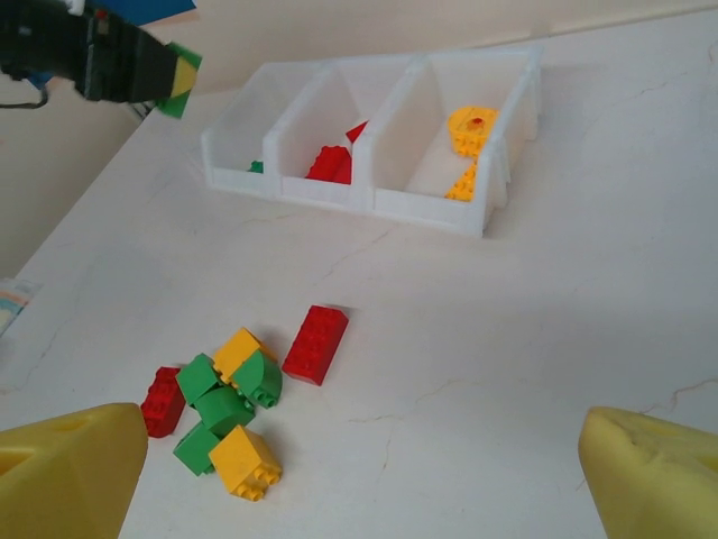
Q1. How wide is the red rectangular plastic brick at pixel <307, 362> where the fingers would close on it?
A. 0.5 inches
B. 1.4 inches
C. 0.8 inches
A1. B

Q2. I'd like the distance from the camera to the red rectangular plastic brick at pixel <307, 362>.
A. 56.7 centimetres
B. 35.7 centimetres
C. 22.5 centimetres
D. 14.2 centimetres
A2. B

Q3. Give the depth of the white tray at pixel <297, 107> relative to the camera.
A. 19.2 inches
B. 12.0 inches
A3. A

